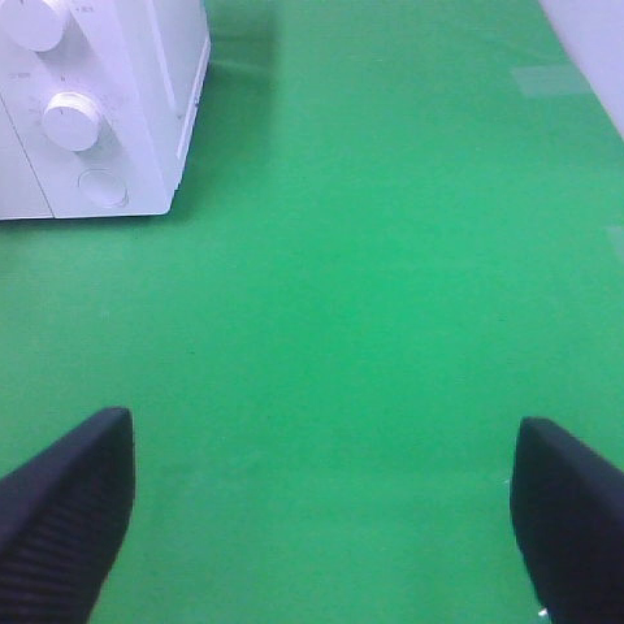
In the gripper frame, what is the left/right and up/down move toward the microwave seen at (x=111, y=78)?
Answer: Left 13.6 centimeters; up 4.7 centimeters.
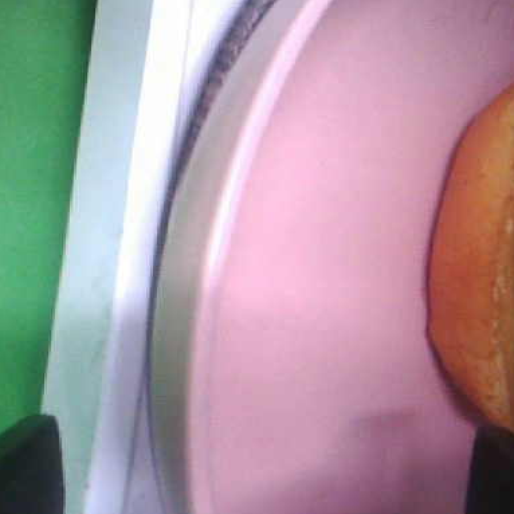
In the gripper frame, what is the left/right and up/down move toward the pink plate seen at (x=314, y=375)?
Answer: Right 0.9 centimeters; up 0.5 centimeters.
